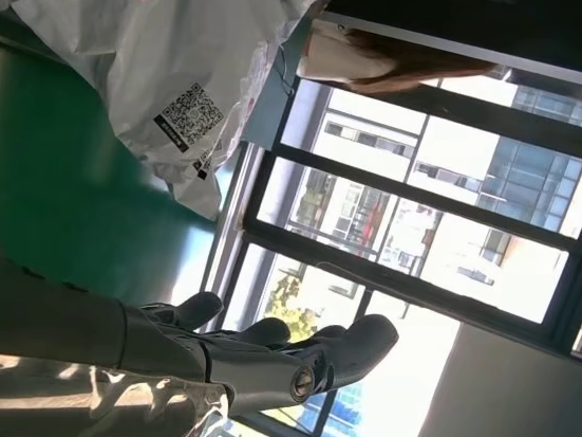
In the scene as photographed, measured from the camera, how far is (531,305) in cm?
260.0

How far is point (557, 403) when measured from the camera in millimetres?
2431

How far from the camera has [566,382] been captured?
2.427 m

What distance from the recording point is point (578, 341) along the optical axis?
250.2cm

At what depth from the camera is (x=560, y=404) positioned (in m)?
2.426

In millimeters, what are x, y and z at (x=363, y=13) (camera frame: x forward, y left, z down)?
(500, -80, -226)

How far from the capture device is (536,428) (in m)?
2.452

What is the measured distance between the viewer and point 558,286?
2561 mm

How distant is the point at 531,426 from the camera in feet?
8.074

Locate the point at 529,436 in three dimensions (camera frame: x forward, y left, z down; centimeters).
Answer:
(245.8, -126.3, 115.4)

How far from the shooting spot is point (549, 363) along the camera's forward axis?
8.089 ft
